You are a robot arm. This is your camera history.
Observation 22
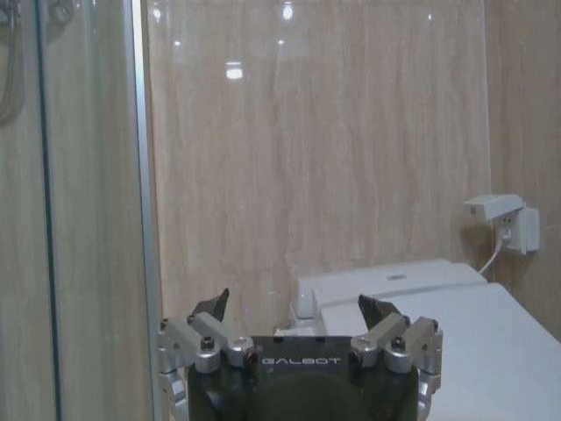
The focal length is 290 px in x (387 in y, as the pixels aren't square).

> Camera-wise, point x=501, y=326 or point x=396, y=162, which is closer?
point x=501, y=326
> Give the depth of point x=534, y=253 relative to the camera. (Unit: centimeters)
81.4
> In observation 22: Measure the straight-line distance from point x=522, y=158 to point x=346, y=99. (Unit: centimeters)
53.6
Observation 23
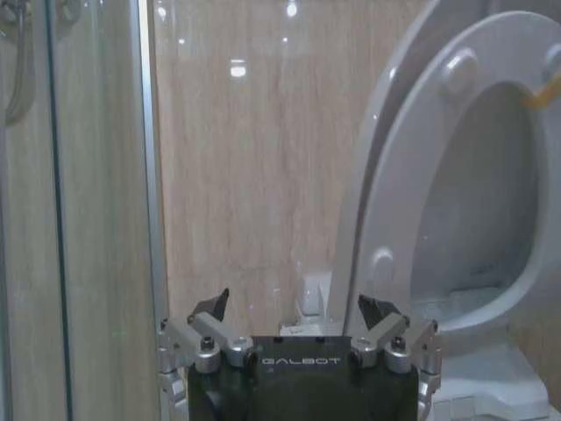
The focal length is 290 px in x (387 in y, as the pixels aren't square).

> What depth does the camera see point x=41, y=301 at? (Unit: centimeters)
78.8
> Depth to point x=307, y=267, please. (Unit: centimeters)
87.4
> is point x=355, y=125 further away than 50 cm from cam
Yep
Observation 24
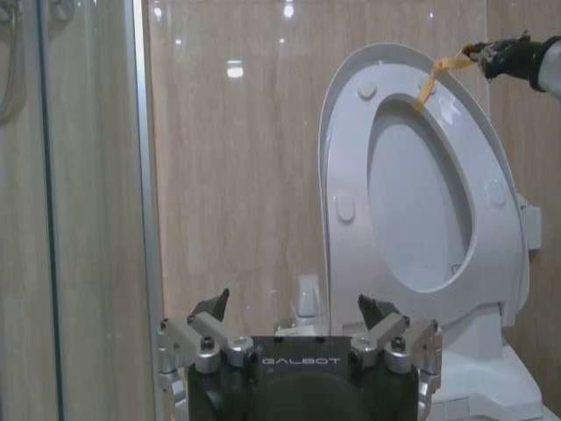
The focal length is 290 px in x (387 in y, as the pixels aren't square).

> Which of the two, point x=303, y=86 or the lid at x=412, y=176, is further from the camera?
point x=303, y=86
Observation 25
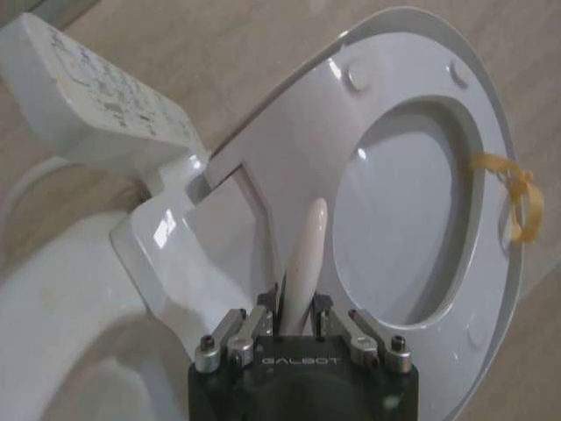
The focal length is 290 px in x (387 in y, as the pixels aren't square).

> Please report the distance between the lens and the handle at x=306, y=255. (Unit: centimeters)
18.6
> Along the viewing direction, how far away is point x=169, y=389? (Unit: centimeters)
32.2
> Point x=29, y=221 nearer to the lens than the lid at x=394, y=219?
Nope
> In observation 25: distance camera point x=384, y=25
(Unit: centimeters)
38.8
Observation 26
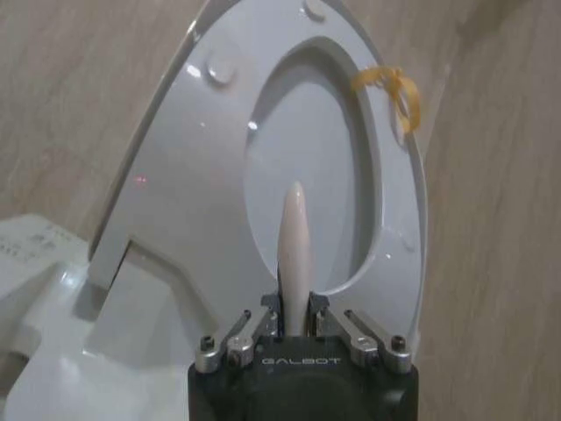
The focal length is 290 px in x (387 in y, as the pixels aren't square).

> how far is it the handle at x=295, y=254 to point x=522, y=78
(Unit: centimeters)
88.0
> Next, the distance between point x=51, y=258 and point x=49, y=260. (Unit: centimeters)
0.8
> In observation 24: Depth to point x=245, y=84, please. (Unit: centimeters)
85.2
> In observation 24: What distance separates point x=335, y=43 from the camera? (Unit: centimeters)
87.2
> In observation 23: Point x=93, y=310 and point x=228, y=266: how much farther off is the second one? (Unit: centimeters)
32.2
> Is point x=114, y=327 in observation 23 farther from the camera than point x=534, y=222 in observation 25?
Yep
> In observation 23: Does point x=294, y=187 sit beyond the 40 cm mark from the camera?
Yep
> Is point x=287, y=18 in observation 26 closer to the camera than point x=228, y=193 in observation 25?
Nope
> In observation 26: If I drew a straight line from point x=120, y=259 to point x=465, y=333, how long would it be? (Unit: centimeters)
67.4
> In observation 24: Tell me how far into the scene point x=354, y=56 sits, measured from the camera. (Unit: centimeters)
61.5
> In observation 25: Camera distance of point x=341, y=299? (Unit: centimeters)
35.4
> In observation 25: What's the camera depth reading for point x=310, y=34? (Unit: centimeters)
70.2
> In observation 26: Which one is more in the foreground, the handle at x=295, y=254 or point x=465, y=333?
handle at x=295, y=254
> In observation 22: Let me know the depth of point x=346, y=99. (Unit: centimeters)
89.1
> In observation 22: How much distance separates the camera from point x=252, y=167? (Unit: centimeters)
86.4
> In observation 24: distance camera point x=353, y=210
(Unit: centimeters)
52.6
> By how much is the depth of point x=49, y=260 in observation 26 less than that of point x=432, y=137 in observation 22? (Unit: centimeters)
64.2
